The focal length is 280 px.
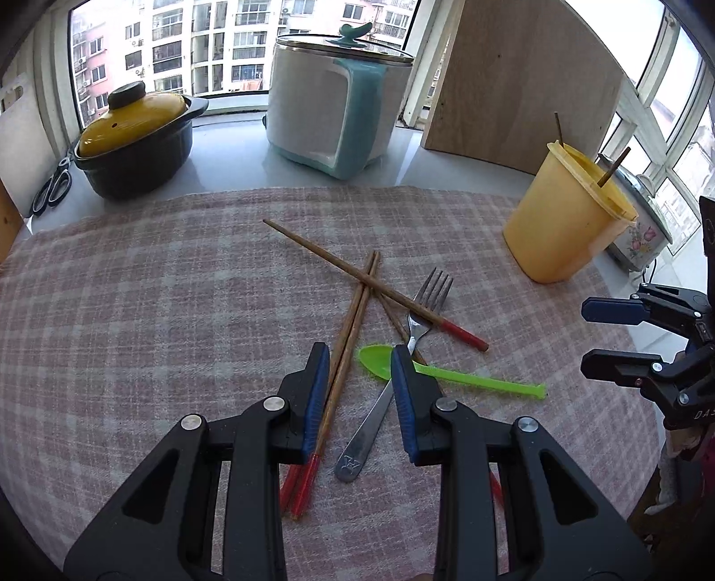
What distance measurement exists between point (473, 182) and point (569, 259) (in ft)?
0.671

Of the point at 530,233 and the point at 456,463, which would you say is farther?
the point at 530,233

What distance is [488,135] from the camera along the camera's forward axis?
1.341ft

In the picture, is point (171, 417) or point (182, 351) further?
point (182, 351)

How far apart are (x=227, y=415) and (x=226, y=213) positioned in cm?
18.2

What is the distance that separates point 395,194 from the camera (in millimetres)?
305

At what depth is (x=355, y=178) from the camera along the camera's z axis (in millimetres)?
312

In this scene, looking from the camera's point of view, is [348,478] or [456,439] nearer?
[456,439]

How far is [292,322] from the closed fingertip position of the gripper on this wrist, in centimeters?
8.0

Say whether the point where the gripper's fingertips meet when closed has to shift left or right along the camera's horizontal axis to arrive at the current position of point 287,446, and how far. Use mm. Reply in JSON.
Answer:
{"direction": "left", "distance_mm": 20}

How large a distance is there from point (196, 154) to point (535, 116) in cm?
59.0

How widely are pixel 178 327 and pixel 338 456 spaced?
0.143 metres

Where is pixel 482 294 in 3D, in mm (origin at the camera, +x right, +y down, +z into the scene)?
(121, 12, 250)

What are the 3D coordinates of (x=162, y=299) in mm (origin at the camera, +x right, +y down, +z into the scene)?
(-155, 14, 177)

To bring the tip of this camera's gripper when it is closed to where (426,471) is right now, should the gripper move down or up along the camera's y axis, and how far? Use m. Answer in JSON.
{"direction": "down", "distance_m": 0.094}

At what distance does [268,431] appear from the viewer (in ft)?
0.217

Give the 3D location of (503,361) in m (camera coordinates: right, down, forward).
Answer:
(0.128, 0.070, 0.212)

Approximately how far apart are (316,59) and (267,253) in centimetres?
19.3

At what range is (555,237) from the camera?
0.232m

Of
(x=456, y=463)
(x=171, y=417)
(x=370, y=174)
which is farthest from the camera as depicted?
(x=370, y=174)

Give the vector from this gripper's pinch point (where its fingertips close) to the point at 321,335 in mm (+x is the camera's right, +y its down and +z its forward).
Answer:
(-26, 3, 63)

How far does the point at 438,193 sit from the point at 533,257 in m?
0.144

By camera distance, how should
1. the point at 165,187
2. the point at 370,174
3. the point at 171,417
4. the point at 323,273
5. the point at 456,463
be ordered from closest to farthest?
the point at 456,463, the point at 171,417, the point at 323,273, the point at 165,187, the point at 370,174

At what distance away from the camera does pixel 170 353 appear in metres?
0.157

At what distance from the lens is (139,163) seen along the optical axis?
197 millimetres

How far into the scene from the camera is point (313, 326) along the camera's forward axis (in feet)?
0.645

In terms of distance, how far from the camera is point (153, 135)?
7.30 inches
